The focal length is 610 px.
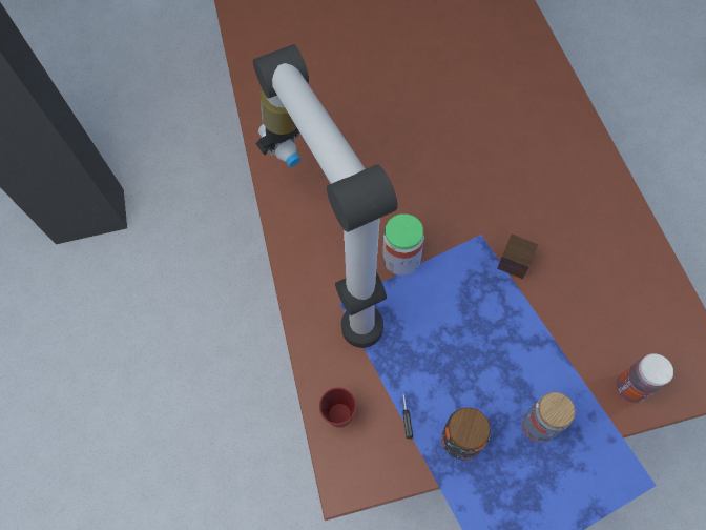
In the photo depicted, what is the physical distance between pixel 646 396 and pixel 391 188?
747 mm

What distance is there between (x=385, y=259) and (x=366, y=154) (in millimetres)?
321

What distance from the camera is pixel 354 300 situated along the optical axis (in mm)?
1108

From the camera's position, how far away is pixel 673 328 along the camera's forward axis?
51.28 inches

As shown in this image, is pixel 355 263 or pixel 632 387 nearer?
pixel 355 263

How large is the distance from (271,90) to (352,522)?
4.049 ft

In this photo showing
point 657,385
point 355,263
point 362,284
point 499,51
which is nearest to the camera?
point 355,263

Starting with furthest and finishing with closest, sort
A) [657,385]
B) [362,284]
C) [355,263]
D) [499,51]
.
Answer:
[499,51] > [657,385] > [362,284] > [355,263]

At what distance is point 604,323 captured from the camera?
1313mm

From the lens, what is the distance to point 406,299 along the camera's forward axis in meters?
1.352

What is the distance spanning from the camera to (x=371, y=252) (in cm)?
94.1

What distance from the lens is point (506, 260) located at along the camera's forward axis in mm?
1328

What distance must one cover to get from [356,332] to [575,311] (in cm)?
48.2

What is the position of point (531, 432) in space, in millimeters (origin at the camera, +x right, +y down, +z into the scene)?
(345, 324, 1176)

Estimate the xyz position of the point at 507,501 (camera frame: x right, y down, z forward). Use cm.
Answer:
(29.5, 44.9, 115.9)

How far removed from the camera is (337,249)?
1413 mm

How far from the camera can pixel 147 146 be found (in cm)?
232.8

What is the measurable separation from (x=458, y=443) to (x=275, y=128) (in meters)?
0.673

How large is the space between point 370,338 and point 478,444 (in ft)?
1.018

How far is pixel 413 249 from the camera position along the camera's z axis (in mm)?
1274

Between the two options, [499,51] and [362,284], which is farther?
[499,51]

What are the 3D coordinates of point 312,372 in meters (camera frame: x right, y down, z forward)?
(-0.085, 0.226, 1.284)
